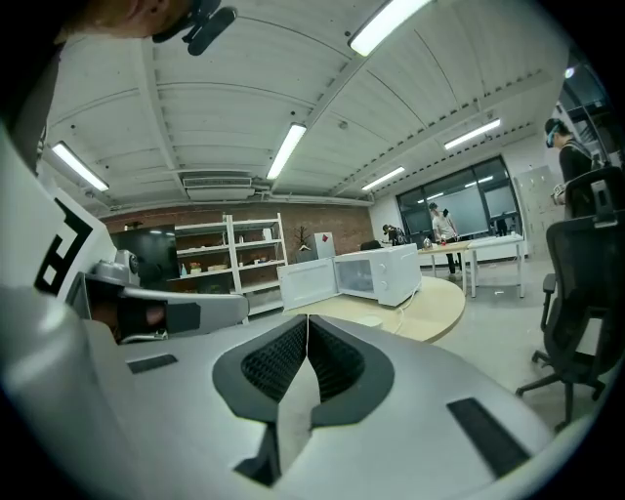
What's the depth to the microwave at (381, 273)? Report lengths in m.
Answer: 0.6 metres
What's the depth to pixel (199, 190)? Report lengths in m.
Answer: 2.3 metres
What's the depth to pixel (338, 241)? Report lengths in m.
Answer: 4.4 metres
